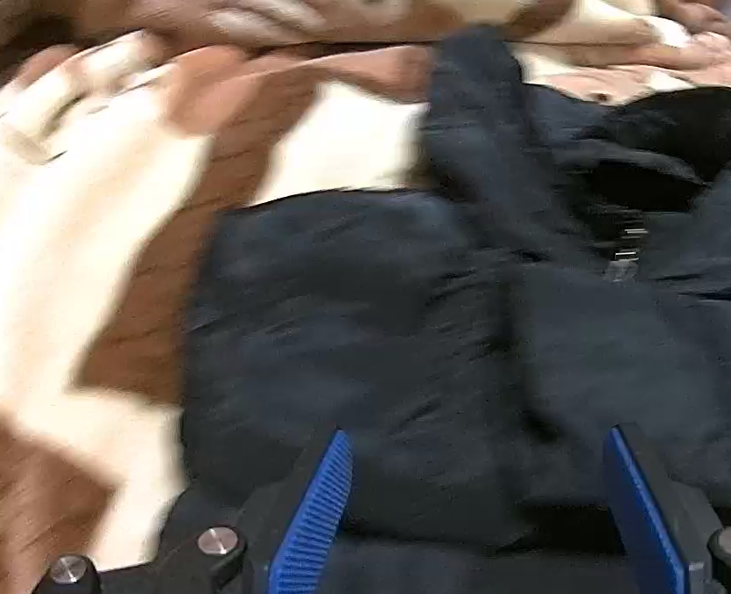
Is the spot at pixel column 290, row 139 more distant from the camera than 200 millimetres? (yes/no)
yes
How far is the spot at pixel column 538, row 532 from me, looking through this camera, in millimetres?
207 millimetres
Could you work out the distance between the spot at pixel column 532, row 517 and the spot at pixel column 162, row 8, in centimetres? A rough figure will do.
53 centimetres
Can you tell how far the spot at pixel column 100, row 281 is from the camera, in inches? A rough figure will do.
12 inches
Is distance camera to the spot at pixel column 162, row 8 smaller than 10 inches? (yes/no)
no
